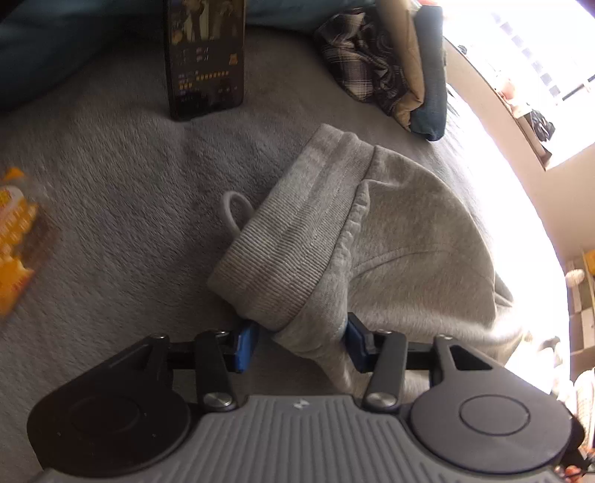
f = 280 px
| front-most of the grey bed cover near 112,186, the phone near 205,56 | The grey bed cover |
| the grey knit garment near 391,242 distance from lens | 6.2 inches |
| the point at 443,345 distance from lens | 3.3 inches |
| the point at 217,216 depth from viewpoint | 5.8 inches |
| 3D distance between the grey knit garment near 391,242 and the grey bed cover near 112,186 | 6.4 inches |
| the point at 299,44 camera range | 10.5 inches |
